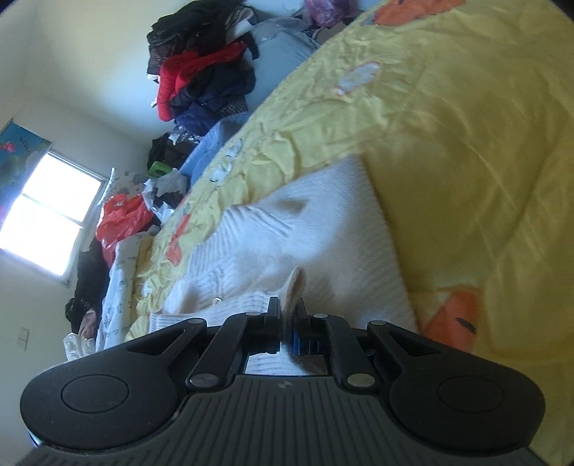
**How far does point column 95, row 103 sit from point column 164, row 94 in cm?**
approx 144.1 centimetres

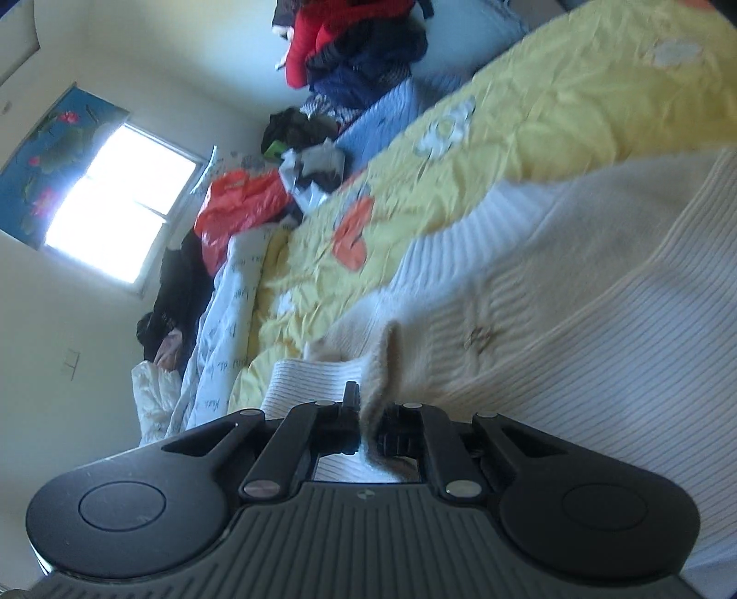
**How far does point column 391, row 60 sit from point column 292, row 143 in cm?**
approx 107.5 centimetres

